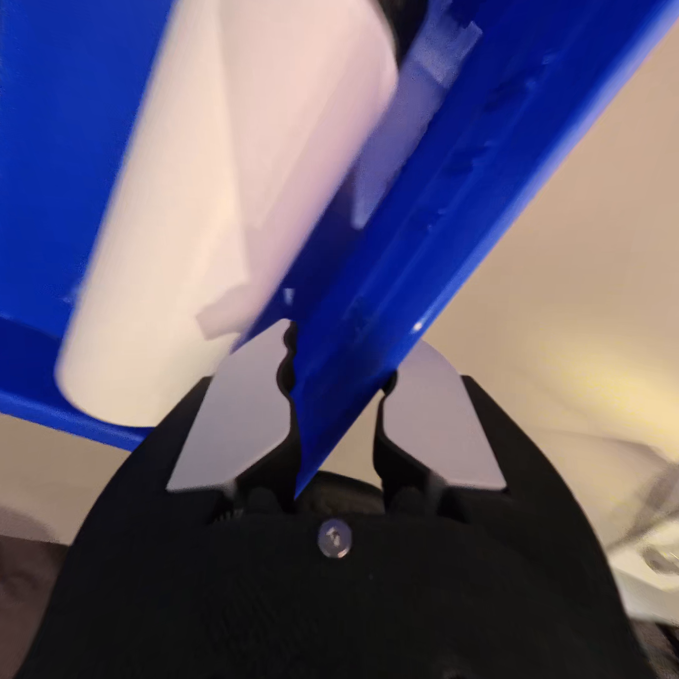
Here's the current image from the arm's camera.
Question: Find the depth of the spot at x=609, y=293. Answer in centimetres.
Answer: roughly 20.0 cm

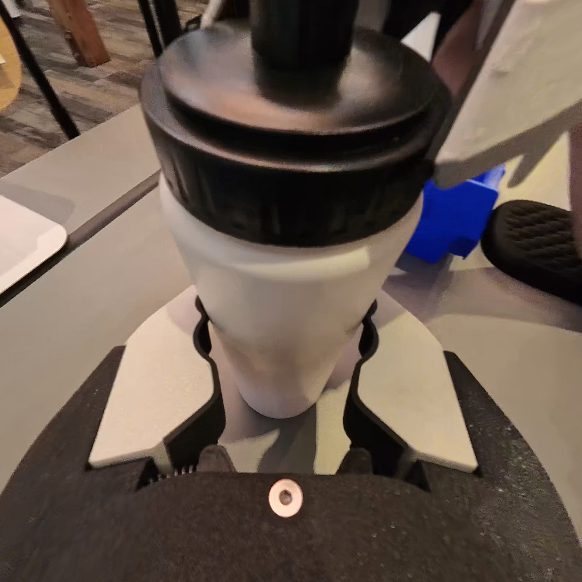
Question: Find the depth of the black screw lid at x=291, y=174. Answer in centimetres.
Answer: roughly 4.4 cm

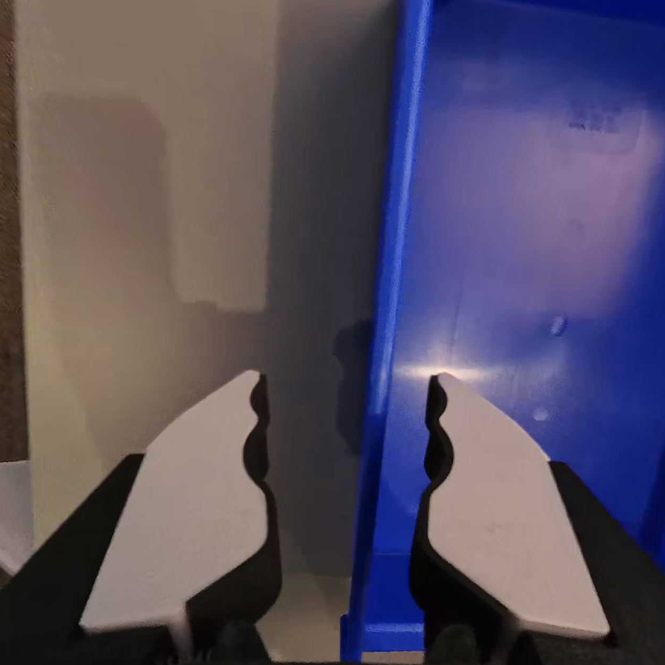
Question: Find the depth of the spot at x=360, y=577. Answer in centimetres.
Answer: roughly 12.2 cm

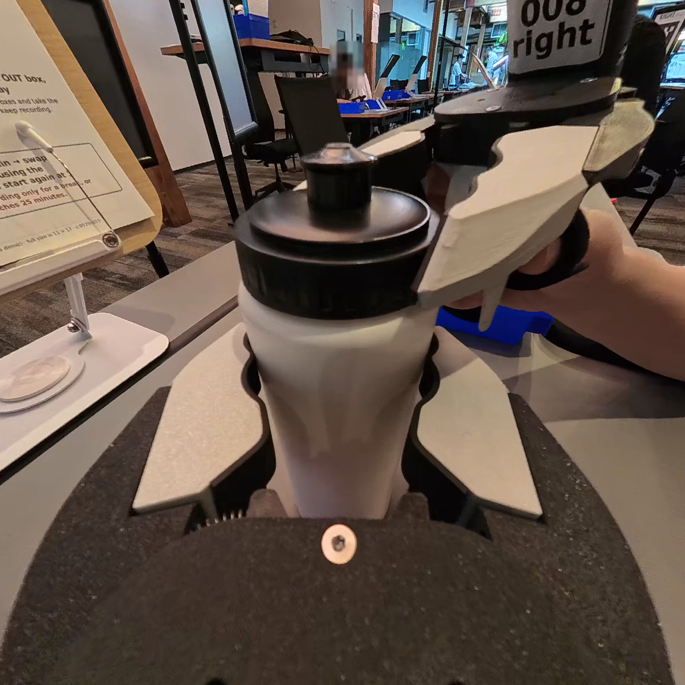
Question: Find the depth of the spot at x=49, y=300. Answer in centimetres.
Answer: roughly 181.6 cm

